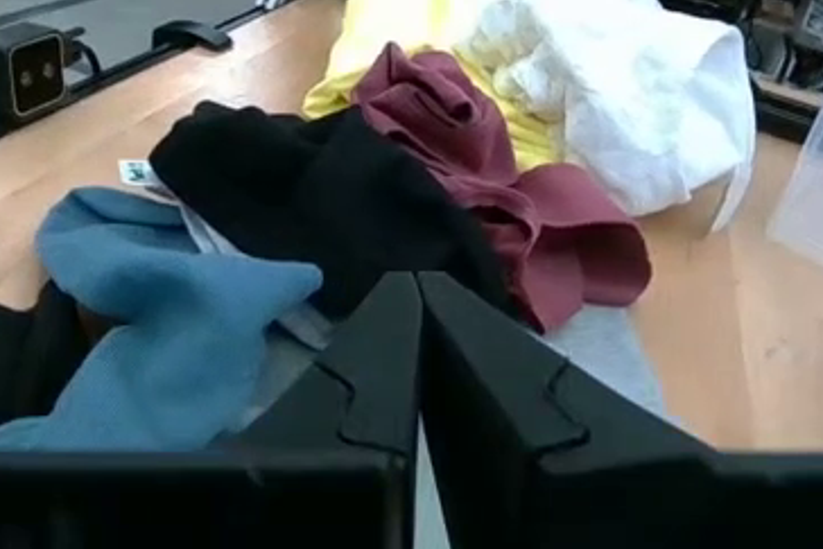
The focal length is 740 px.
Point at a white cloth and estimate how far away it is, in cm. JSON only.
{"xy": [620, 68], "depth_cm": 46.3}
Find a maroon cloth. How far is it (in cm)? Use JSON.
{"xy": [570, 247], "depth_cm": 37.5}
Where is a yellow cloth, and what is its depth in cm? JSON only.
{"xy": [399, 3], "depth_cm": 58.7}
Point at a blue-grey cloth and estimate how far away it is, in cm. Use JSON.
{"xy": [159, 394], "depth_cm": 23.9}
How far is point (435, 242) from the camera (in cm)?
29.3
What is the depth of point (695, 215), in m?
0.507
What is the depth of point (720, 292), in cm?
43.1
